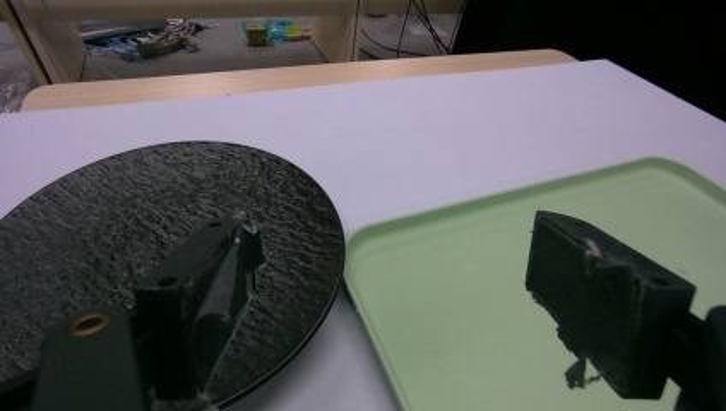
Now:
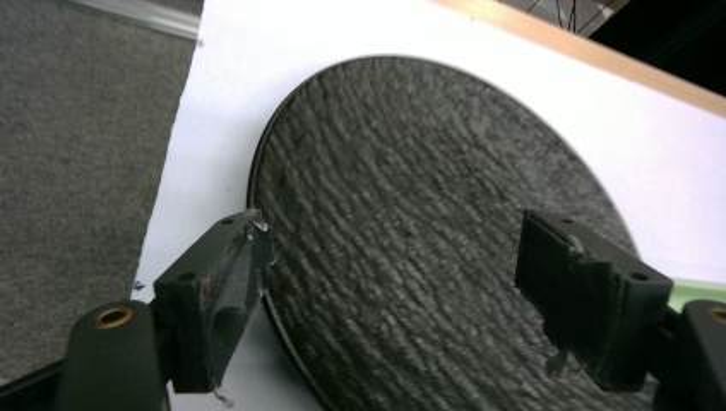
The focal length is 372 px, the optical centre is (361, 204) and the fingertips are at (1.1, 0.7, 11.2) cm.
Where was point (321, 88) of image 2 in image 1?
[37, 202]
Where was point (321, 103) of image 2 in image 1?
[37, 214]
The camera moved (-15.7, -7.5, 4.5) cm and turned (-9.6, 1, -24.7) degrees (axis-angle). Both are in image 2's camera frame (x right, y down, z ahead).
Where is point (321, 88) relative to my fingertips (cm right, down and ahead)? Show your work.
Same point in image 1: (37, 202)
Lens distortion: small
Without the rotation = (37, 202) rotated by (9.6, -1, 24.7) degrees = (56, -6)
Disparity in x = 56 - 321 = -265 px
Pixels from centre = 56 - 361 = -305 px
Depth = (focal length * move right - pixels from centre * move ahead) / disparity = (372 * (-15.7) - (-305) * 4.5) / (-265) = (-5840.4 - (-1372.5)) / (-265) = -4467.9 / (-265) = 16.9 cm
Right of the camera = (x - centre x) * depth / focal length = (321 - 361) * 16.9 / 372 = -1.8 cm
Down from the camera = (y - centre y) * depth / focal length = (88 - 204) * 16.9 / 372 = -5.3 cm
From the fingertips = (right, down, depth) - fingertips = (-1.8, -5.3, 16.9) - (1.1, 0.7, 11.2) = (-2.9, -6.0, 5.7) cm
Would the fingertips close on that exact spot? no
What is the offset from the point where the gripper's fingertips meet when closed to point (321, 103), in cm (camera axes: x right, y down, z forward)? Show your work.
Same point in image 1: (37, 214)
Lens distortion: small
Without the rotation = (37, 214) rotated by (9.6, -1, 24.7) degrees = (52, 6)
Disparity in x = 52 - 321 = -269 px
Pixels from centre = 52 - 361 = -309 px
Depth = (focal length * move right - pixels from centre * move ahead) / disparity = (372 * (-15.7) - (-309) * 4.5) / (-269) = (-5840.4 - (-1390.5)) / (-269) = -4449.9 / (-269) = 16.5 cm
Right of the camera = (x - centre x) * depth / focal length = (321 - 361) * 16.5 / 372 = -1.8 cm
Down from the camera = (y - centre y) * depth / focal length = (103 - 204) * 16.5 / 372 = -4.5 cm
From the fingertips = (right, down, depth) - fingertips = (-1.8, -4.5, 16.5) - (1.1, 0.7, 11.2) = (-2.9, -5.2, 5.3) cm
Would the fingertips close on that exact spot? no
